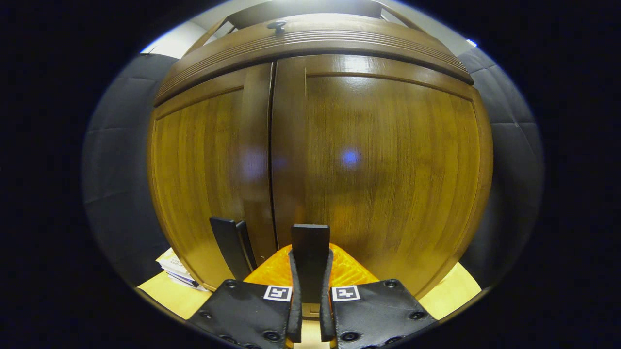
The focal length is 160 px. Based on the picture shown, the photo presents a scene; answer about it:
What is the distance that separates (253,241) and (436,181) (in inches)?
8.72

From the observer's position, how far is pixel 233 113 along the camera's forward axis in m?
0.141

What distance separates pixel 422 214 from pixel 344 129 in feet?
0.422

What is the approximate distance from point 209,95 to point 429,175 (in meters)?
0.275

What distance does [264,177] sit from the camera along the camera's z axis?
14.9 cm

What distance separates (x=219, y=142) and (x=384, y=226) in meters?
0.205

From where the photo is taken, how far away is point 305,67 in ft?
0.399

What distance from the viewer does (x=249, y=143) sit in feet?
0.476

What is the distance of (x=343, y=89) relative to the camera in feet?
0.402

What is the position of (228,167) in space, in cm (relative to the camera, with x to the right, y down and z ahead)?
(-9.1, -1.3, 15.4)

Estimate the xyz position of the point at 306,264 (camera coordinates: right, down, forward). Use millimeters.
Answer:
(-4, 80, 110)

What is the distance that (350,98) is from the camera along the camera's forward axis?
12.3 cm

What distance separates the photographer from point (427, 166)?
0.122 meters

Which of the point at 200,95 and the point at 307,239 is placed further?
the point at 200,95

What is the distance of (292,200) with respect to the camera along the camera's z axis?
0.149 metres

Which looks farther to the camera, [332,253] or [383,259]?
[383,259]

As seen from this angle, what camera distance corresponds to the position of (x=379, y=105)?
120 mm

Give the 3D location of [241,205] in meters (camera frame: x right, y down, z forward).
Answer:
(-0.079, 0.034, 0.160)

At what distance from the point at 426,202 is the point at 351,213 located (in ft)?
0.273

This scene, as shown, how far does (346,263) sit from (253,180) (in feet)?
0.403
